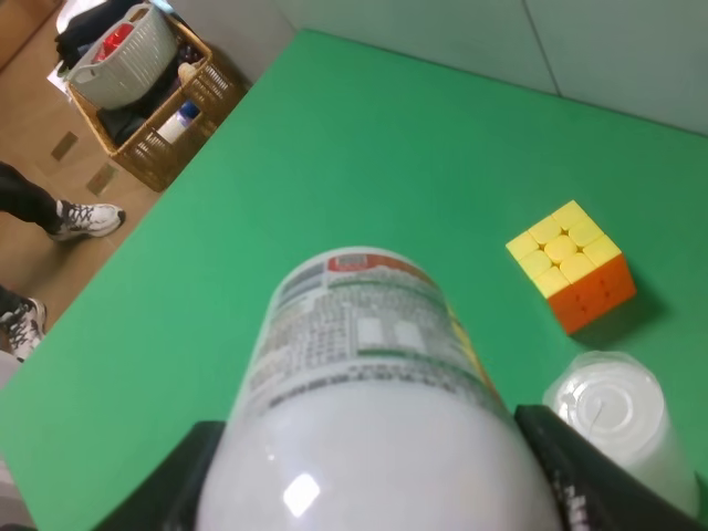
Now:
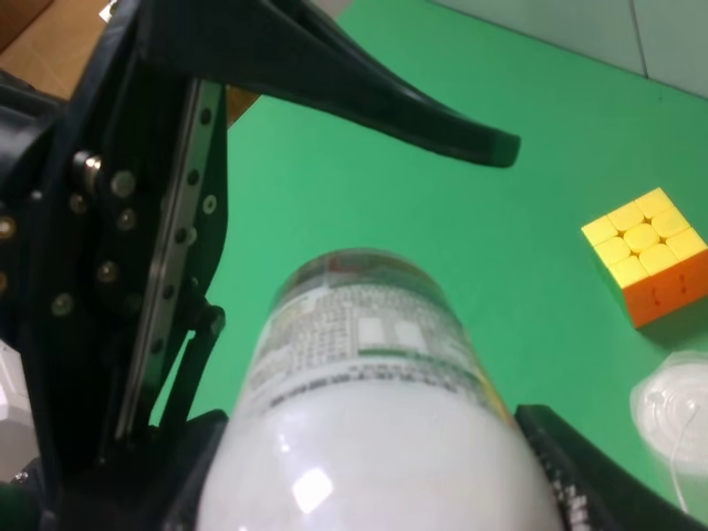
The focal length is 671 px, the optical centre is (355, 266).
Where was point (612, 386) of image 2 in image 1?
hidden
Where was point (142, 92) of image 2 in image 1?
moved
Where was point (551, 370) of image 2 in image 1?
[494, 383]
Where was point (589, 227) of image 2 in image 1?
[512, 243]
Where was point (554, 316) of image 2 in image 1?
[493, 331]
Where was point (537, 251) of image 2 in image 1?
[472, 270]
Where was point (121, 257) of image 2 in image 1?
moved
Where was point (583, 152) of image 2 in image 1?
[508, 172]
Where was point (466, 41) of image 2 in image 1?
[392, 77]
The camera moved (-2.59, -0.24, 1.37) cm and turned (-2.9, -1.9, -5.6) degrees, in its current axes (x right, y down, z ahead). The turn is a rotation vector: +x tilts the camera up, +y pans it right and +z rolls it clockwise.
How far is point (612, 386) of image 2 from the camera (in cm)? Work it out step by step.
Match in image 1: hidden, so can't triangulate
Estimated depth ~ 42.2 cm
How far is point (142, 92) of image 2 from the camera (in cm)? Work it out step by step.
Match in image 1: it moved, so can't triangulate
Estimated depth ~ 13.5 cm
